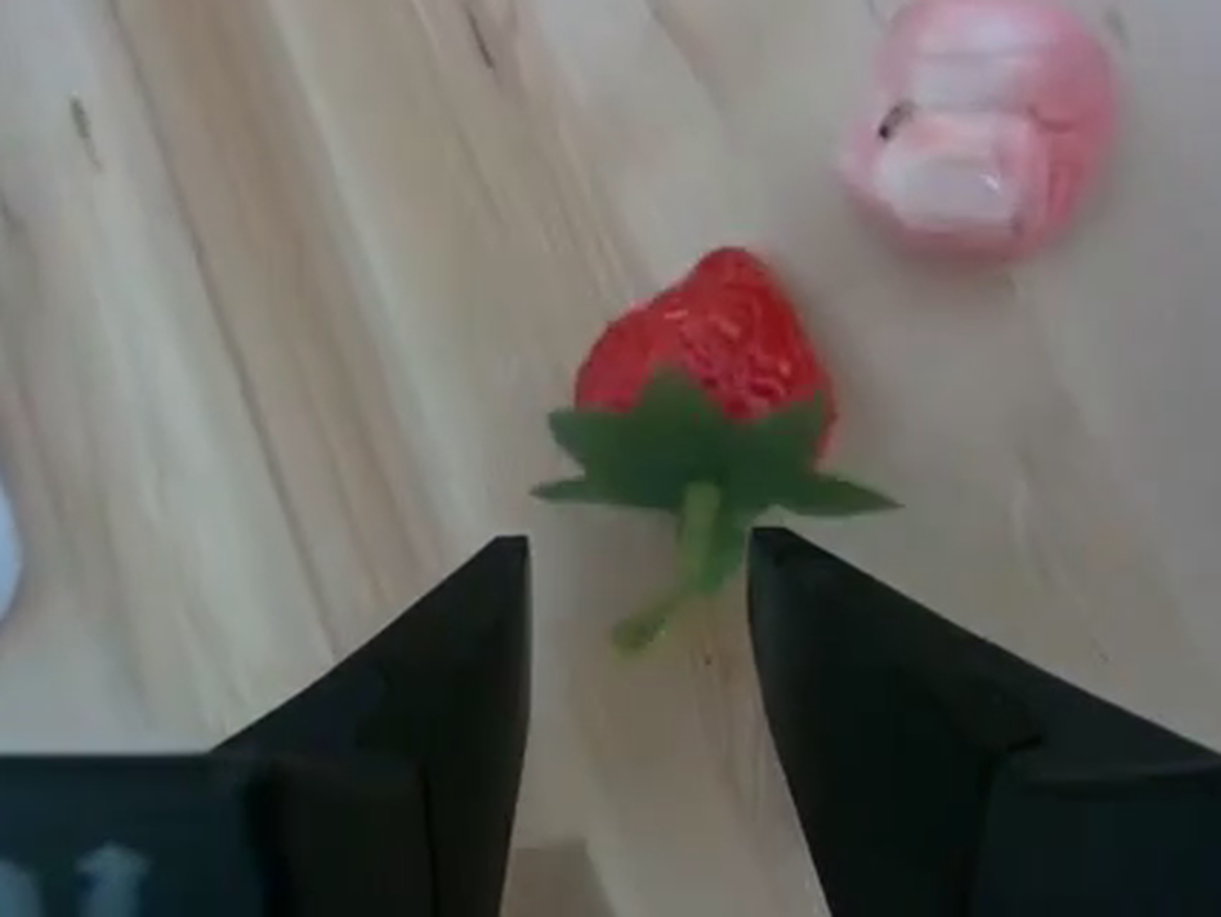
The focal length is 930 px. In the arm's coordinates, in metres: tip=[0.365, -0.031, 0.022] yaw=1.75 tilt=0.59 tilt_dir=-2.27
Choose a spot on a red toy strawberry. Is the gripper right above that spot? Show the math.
Red toy strawberry: pixel (712, 388)
Where the gripper would land: (685, 560)
Gap right in the image ≈ 0.007 m
Gap up in the image ≈ 0.022 m
Image right, in the arm's axes = (cos(yaw), sin(yaw)) = (cos(1.75), sin(1.75)) = (-0.178, 0.984)
Image up, in the arm's axes = (-sin(yaw), cos(yaw)) = (-0.984, -0.178)
Move = gap right × image right + gap up × image up = 0.007 × (-0.178, 0.984) + 0.022 × (-0.984, -0.178) = (-0.023, 0.003) m
Goal = tip + move = (0.365, -0.031) + (-0.023, 0.003) = (0.342, -0.028) m
Length of the move = √((-0.023)² + 0.003²) = 0.023 m
Lined up (within 0.02 m)? 0.023 ≥ 0.02, so no
